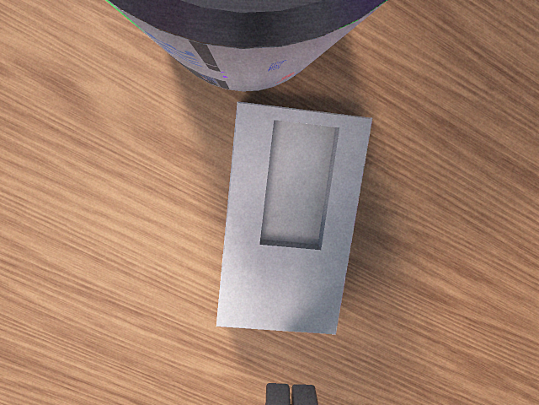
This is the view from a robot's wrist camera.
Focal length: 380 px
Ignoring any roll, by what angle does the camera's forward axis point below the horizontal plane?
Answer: approx. 77 degrees
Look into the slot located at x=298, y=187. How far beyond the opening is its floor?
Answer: approx. 7 mm
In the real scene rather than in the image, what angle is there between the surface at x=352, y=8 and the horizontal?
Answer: approx. 45 degrees
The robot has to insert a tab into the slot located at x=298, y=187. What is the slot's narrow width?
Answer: approx. 26 mm
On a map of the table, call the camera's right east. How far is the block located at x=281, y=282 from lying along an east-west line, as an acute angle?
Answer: approx. 83 degrees
